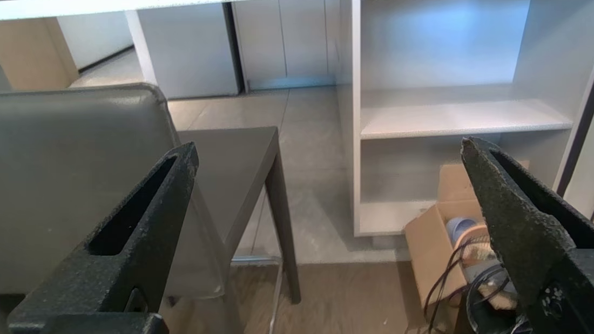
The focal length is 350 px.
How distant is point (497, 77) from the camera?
112.4 cm

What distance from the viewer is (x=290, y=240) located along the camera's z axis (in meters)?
0.898

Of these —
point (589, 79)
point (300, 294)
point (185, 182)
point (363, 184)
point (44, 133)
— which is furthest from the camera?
point (363, 184)

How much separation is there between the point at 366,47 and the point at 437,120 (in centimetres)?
34.6

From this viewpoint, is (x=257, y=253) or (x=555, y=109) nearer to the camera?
(x=555, y=109)

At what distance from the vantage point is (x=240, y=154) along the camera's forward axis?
64.2 centimetres

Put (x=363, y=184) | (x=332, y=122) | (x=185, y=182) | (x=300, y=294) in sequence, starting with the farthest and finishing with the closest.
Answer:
1. (x=332, y=122)
2. (x=363, y=184)
3. (x=300, y=294)
4. (x=185, y=182)

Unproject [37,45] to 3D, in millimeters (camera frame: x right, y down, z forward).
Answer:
(-2189, -1027, 2955)

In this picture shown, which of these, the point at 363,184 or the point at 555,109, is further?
the point at 363,184

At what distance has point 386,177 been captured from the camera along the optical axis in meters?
1.328

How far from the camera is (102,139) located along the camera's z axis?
0.318m

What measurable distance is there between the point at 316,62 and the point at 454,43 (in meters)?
1.544

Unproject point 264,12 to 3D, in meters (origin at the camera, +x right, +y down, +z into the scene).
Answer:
(-0.222, -1.058, 2.376)

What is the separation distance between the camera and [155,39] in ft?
7.972

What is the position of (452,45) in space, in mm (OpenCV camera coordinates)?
(493, -385, 1086)

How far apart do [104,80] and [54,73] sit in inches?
15.52

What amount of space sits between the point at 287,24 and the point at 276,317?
2.002 metres

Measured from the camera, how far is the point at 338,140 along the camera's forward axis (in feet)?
6.050

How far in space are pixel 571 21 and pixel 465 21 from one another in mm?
276

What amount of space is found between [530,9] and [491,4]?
4.44 inches

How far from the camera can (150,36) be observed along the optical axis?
7.950ft

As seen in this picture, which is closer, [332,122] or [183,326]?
[183,326]

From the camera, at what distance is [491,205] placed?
0.326ft
